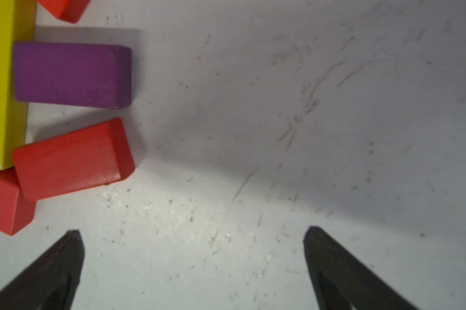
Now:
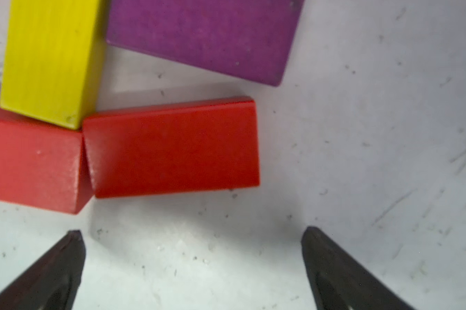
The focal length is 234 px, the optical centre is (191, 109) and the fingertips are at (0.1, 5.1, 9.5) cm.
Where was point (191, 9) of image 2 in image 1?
[56, 71]
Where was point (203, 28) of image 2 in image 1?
[65, 80]
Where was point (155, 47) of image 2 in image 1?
[42, 97]
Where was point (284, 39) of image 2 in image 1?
[114, 77]
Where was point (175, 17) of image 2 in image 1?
[48, 77]
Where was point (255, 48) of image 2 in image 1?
[97, 86]
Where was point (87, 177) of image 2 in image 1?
[21, 194]
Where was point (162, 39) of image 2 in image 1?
[44, 92]
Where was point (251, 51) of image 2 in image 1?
[96, 89]
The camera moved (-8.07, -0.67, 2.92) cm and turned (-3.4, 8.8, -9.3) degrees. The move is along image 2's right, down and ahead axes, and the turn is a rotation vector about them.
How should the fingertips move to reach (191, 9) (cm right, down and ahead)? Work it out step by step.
Same point in image 1: (56, 71)
Lens distortion: small
With the camera's turn undone = (56, 71) rotated by (3.4, -8.8, 9.3) degrees = (11, 24)
Disparity in x = 11 - 191 = -180 px
Pixels from centre = 11 - 191 = -180 px
Depth = (focal length * move right - pixels from centre * move ahead) / disparity = (234 * (-8.07) - (-180) * 2.92) / (-180) = (-1888.38 - (-525.6)) / (-180) = -1362.78 / (-180) = 7.6 cm
Right of the camera ≈ 0.0 cm
Down from the camera ≈ -3.0 cm
Offset = (right, down, depth) - fingertips = (0.0, -3.0, 7.6) - (0.1, 5.1, 9.5) = (-0.1, -8.1, -1.9) cm
Between the fingers? no
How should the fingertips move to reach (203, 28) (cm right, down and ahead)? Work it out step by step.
Same point in image 1: (65, 80)
Lens distortion: small
With the camera's turn undone = (65, 80) rotated by (3.4, -8.8, 9.3) degrees = (21, 37)
Disparity in x = 21 - 203 = -182 px
Pixels from centre = 21 - 191 = -170 px
Depth = (focal length * move right - pixels from centre * move ahead) / disparity = (234 * (-8.07) - (-170) * 2.92) / (-182) = (-1888.38 - (-496.4)) / (-182) = -1391.98 / (-182) = 7.6 cm
Right of the camera = (x - centre x) * depth / focal length = (203 - 191) * 7.6 / 234 = 0.4 cm
Down from the camera = (y - centre y) * depth / focal length = (28 - 109) * 7.6 / 234 = -2.6 cm
Offset = (right, down, depth) - fingertips = (0.4, -2.6, 7.6) - (0.1, 5.1, 9.5) = (0.3, -7.7, -1.9) cm
Between the fingers? no
